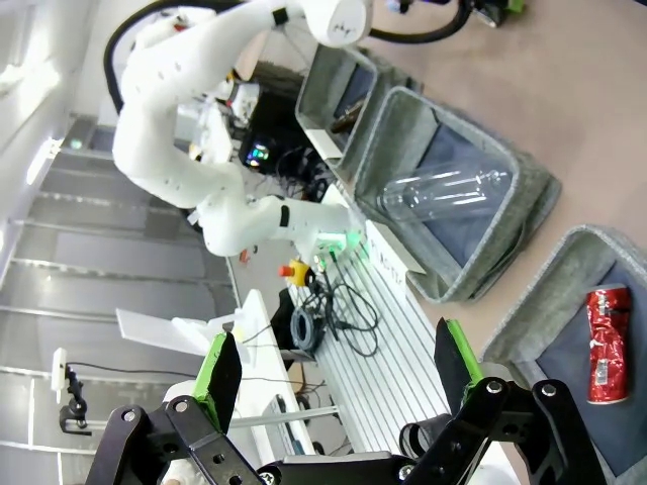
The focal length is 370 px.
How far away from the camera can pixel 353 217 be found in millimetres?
1023

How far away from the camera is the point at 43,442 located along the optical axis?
199.6cm

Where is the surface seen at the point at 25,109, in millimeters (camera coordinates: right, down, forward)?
(-3376, -1580, 2970)

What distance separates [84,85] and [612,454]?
6.435m

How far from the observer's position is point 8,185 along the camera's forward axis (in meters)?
2.844

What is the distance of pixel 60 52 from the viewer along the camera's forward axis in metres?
3.497

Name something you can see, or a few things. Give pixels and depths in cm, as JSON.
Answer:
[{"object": "red can", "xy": [607, 345], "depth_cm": 29.8}]

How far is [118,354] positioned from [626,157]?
3.835 meters

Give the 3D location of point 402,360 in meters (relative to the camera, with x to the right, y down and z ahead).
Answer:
(0.180, 0.253, 0.802)

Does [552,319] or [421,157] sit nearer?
[552,319]

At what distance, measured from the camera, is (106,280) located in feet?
11.726

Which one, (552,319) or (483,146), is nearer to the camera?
(552,319)

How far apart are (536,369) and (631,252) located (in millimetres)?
202

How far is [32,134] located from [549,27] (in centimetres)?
490.3

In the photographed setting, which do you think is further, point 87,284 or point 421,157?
point 87,284

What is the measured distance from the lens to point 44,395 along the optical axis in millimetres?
2250

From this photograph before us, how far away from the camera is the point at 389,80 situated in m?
0.610

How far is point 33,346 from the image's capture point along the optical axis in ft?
8.350
